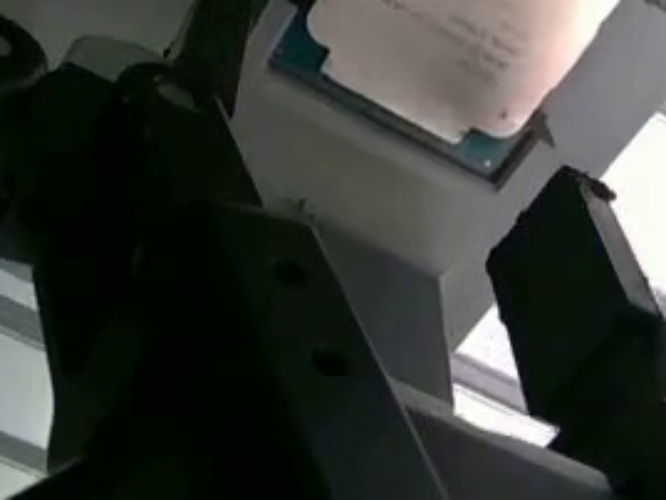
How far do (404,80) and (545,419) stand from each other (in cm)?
6.5

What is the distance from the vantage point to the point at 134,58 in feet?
0.41

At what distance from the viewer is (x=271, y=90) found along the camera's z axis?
6.67 inches

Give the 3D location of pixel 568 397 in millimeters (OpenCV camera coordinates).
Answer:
(30, 19, 126)

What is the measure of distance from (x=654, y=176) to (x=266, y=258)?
13.4 centimetres

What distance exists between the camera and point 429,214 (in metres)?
0.20

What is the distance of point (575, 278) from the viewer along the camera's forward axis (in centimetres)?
13.3

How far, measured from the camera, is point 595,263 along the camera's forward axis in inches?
5.16

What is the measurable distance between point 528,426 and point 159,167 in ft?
0.54

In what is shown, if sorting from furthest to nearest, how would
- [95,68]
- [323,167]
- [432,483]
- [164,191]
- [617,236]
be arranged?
[323,167], [617,236], [95,68], [164,191], [432,483]

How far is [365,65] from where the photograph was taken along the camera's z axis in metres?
0.16

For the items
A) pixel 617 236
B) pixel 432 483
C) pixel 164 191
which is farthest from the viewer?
pixel 617 236

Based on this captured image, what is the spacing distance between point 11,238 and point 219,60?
39 millimetres

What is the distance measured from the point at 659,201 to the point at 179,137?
5.10 inches

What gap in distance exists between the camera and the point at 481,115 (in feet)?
0.55

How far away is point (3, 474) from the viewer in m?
0.25

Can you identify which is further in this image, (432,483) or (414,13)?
(414,13)

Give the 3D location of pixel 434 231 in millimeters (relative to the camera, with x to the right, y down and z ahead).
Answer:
(21, -4, 200)

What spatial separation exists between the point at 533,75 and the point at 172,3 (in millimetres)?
65

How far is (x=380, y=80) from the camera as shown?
16.6cm

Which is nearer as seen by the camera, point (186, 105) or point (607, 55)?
point (186, 105)

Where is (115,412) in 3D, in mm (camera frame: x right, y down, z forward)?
(-20, 15, 92)

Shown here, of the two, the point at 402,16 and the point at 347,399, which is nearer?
the point at 347,399
